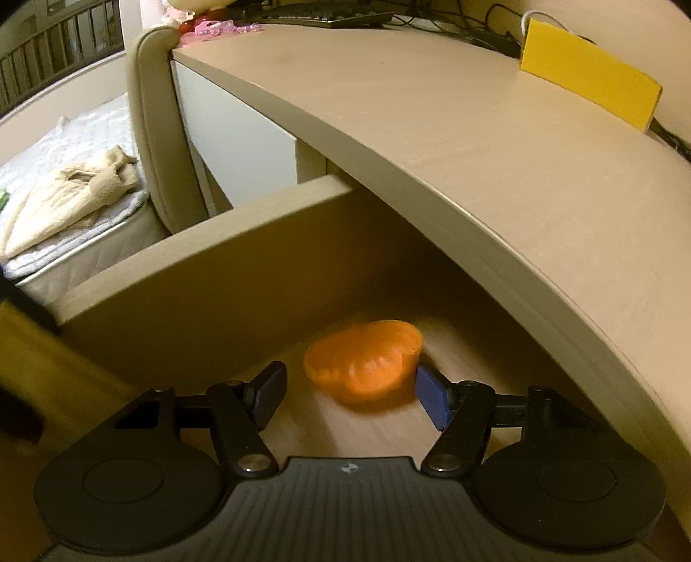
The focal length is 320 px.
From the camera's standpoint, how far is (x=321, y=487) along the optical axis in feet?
0.160

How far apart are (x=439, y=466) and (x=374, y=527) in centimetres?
2.0

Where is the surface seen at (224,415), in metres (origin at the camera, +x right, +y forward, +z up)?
(-0.032, 0.073, -0.033)

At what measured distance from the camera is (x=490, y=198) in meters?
0.102

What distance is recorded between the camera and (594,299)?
75 mm

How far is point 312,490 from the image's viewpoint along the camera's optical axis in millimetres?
48

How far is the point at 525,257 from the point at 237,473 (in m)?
0.093

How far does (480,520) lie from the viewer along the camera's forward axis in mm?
38

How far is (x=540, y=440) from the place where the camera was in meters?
0.055

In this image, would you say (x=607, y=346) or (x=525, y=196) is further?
(x=525, y=196)

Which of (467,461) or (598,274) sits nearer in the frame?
(467,461)

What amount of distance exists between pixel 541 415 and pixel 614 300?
0.151 ft

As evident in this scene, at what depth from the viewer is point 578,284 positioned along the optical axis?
0.079 m

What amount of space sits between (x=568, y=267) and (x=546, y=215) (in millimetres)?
26

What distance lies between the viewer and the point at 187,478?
4.6 centimetres

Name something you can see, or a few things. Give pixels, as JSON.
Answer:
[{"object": "orange toy pumpkin", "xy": [365, 367]}, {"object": "yellow box", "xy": [592, 81]}, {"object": "keyboard", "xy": [324, 17]}, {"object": "open wooden drawer", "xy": [217, 267]}, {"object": "cream garment", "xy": [64, 194]}]

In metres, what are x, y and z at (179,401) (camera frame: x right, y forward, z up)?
(-0.049, 0.078, -0.033)
